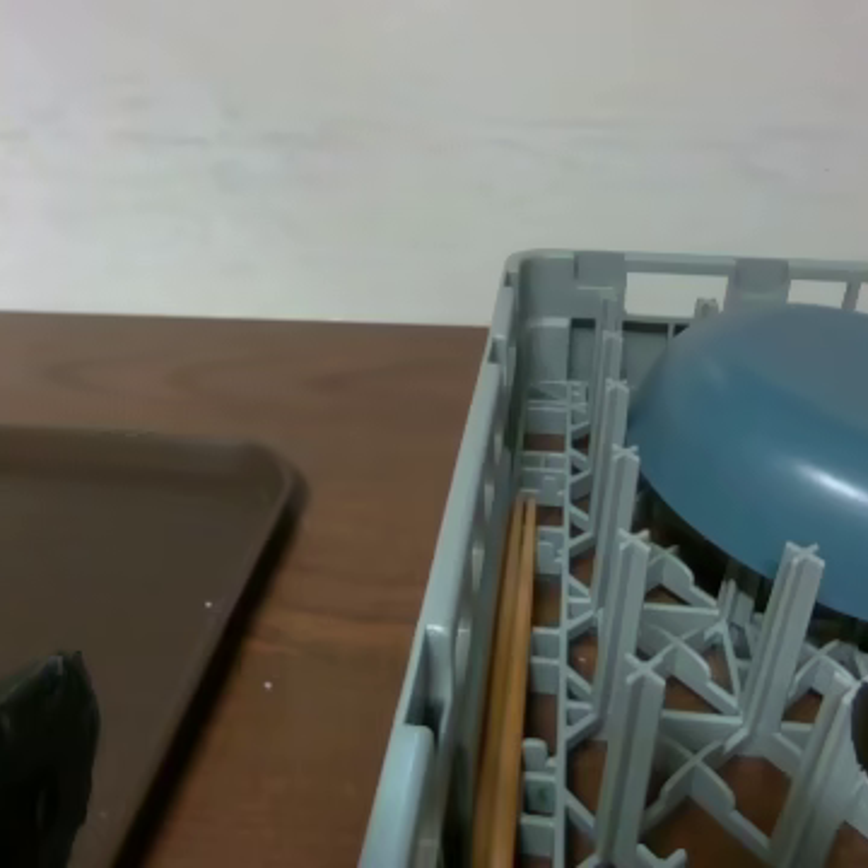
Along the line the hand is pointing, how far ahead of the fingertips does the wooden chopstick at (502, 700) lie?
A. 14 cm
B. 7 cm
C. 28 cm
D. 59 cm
A. 14 cm
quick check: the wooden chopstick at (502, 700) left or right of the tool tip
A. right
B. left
A. right
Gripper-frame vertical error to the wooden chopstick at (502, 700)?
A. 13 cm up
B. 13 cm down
B. 13 cm down
